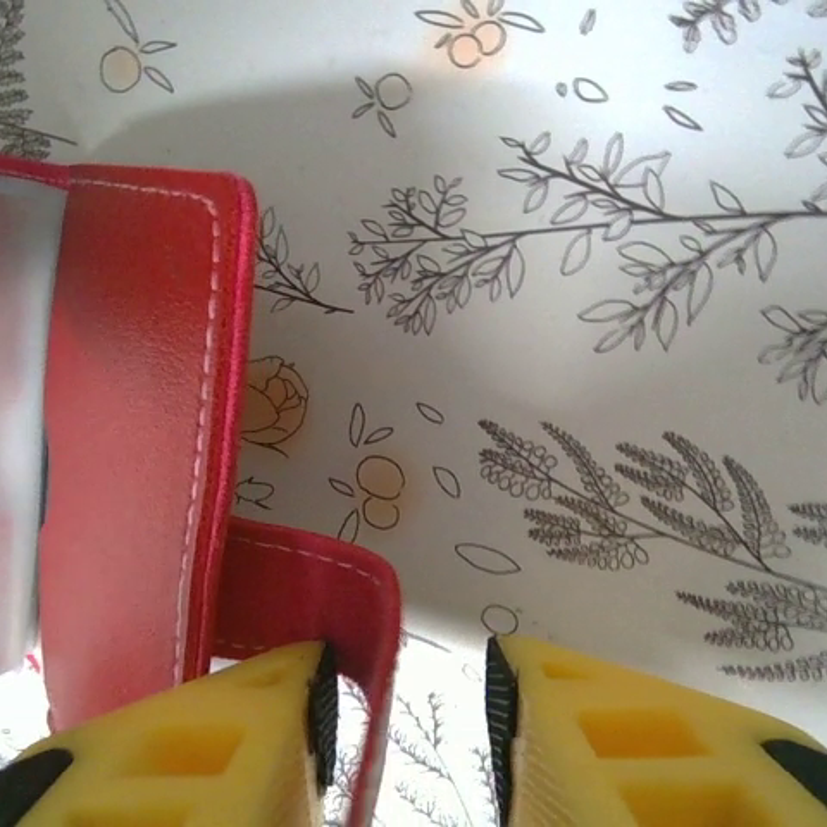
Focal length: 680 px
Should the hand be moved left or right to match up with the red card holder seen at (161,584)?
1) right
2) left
2) left
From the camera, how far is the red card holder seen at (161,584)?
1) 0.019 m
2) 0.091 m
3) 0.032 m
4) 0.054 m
2) 0.091 m
